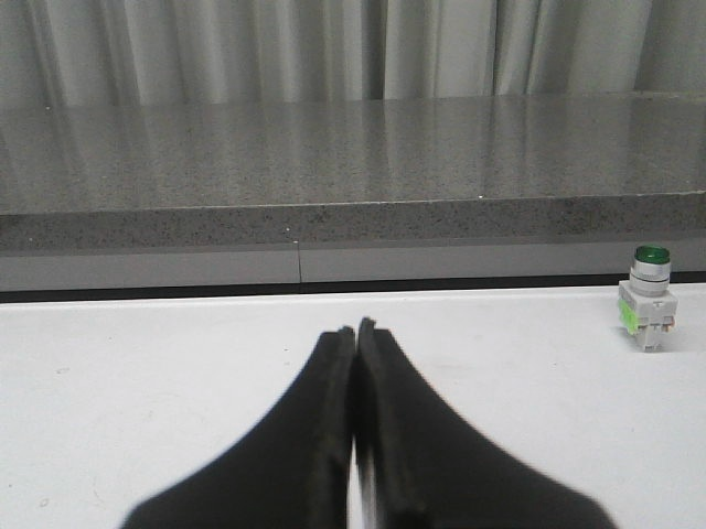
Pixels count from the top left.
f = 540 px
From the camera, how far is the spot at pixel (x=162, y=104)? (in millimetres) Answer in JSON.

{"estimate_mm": 1128}

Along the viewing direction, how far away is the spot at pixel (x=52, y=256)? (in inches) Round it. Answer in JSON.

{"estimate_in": 21}

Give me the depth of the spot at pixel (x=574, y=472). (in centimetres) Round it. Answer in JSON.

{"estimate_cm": 33}

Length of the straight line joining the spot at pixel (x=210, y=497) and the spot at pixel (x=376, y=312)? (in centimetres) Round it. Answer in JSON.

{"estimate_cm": 45}

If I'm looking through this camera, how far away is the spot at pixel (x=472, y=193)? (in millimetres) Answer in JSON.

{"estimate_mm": 516}

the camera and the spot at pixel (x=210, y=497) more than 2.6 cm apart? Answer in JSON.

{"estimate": true}

